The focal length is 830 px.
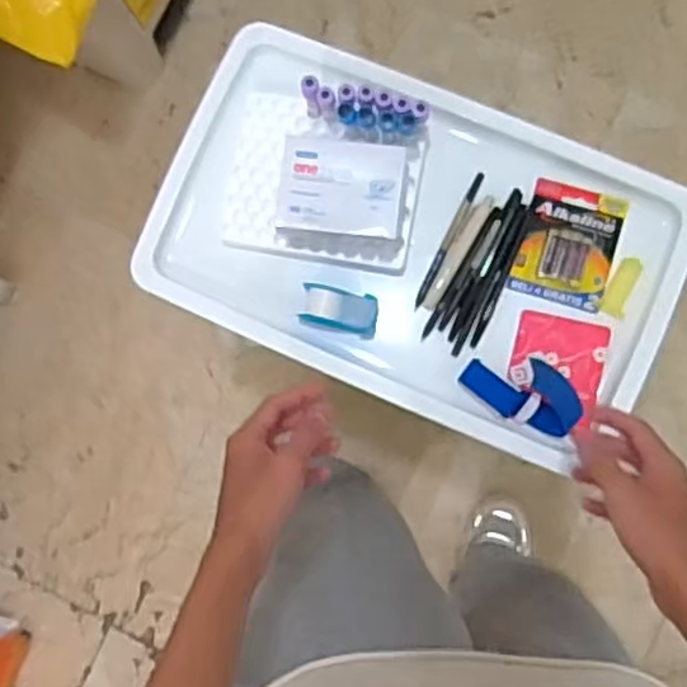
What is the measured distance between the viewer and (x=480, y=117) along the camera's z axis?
2.447 feet

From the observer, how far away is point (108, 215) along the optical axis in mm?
1438

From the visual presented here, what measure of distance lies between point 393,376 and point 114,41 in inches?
36.82

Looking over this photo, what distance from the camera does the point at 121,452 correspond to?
140.4cm

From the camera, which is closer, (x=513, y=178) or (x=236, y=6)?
(x=513, y=178)

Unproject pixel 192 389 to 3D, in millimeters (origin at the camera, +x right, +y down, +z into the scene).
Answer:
(-255, 77, 1407)

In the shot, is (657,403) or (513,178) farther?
(657,403)

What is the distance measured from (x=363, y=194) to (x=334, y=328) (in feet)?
0.417

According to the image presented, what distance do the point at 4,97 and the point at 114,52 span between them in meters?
0.261

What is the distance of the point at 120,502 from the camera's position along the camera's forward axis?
139.7cm

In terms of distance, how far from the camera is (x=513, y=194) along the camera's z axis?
0.744 meters

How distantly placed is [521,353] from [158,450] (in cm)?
83.5

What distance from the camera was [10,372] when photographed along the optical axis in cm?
139.2

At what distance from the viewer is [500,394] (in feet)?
2.365

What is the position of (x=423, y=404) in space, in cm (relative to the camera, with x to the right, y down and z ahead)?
(7.0, 5.3, 73.5)

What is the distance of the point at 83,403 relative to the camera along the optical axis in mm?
1400

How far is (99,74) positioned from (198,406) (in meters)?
0.585

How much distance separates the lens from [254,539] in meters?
0.531

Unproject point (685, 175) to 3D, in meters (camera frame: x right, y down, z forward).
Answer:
(0.551, -0.271, 1.338)

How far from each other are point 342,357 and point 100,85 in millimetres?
890

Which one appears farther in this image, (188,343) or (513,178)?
(188,343)
